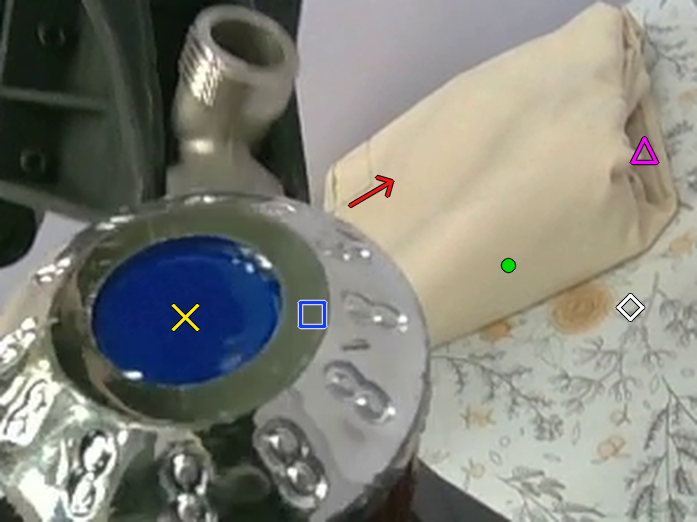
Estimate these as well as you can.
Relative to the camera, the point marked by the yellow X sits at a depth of 86 mm.
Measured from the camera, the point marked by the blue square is 85 mm away.
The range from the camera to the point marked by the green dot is 567 mm.
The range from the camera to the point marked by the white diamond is 543 mm.
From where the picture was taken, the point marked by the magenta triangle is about 612 mm away.
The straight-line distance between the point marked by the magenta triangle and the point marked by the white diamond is 122 mm.
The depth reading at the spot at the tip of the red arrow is 693 mm.
